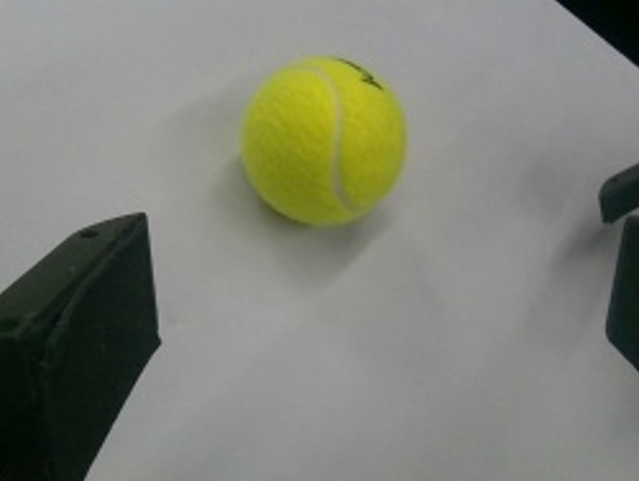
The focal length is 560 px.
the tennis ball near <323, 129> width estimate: 6 centimeters
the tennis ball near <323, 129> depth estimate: 20 centimeters
